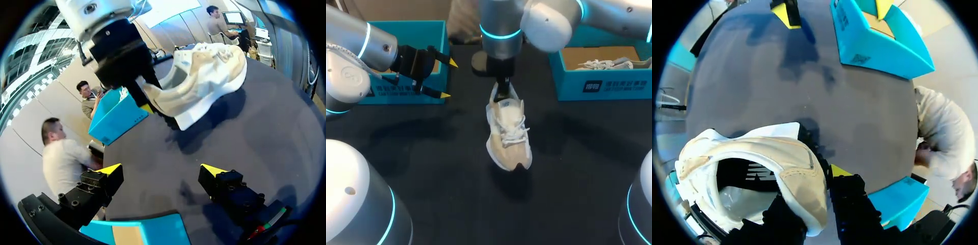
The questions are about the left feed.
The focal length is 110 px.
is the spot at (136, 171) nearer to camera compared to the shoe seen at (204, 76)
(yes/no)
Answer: no
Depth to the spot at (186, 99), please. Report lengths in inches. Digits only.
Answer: 7.3
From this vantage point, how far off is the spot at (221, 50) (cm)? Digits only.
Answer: 16.4
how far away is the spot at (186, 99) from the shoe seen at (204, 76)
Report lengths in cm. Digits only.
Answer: 5.4
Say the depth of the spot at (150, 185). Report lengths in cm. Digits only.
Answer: 29.3
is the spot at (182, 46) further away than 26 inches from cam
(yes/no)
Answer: yes
